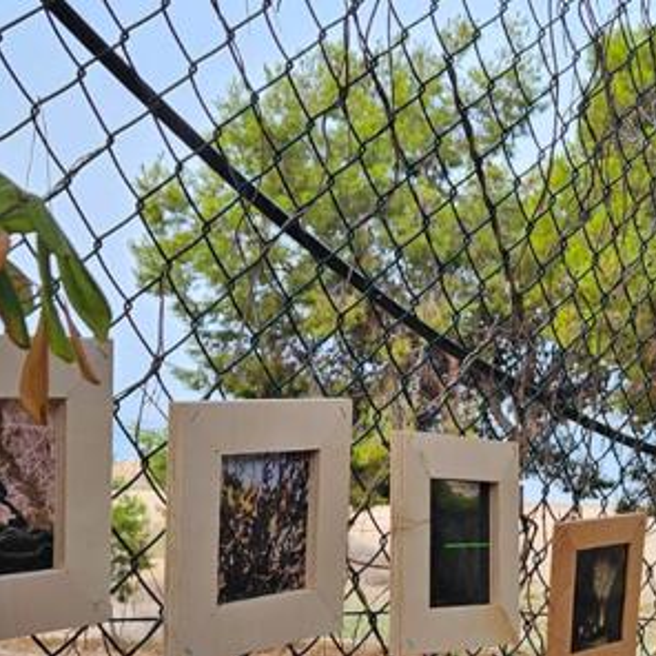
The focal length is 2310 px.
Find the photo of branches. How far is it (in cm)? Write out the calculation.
Position in the image: (262, 524)
Edges: (255, 597), (271, 455)
Size in pixels = √((271 - 255)² + (597 - 455)²) = 143 px
True size ≈ 11.3 cm
Distance from the camera = focal length · true size / size in pixels = 2310 · 11.3 / 143 = 182.5 cm
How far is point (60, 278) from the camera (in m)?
1.33
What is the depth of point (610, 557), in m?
2.22
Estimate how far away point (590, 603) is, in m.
2.18
